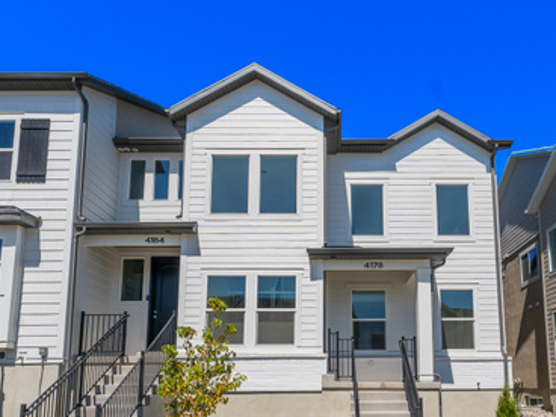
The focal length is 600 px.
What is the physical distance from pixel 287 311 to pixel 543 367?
10.4 m

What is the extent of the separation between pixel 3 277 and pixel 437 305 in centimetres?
974

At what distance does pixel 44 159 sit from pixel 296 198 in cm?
557

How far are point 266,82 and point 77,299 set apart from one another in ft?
21.5

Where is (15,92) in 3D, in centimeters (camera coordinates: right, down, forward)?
(-580, -255, 1421)

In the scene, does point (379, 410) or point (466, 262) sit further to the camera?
point (466, 262)

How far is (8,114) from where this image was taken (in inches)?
556

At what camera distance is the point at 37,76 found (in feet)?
45.5

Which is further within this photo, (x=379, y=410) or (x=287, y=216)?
(x=287, y=216)

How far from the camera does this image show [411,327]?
568 inches

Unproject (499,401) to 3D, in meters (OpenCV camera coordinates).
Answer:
(4.89, 4.26, 12.56)

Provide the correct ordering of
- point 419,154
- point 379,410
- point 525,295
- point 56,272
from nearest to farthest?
point 379,410 < point 56,272 < point 419,154 < point 525,295

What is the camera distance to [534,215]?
20.1m

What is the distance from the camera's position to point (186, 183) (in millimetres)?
14084

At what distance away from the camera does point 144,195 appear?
15772mm

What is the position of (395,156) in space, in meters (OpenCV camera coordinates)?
(3.12, -1.38, 15.75)

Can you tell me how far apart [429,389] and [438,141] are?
6.76 meters

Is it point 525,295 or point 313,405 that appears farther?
point 525,295

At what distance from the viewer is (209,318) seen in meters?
13.1

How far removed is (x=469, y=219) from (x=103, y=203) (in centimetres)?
909

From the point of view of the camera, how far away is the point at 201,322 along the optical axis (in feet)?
42.9

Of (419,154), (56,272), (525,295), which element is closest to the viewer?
(56,272)

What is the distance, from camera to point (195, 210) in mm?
13815
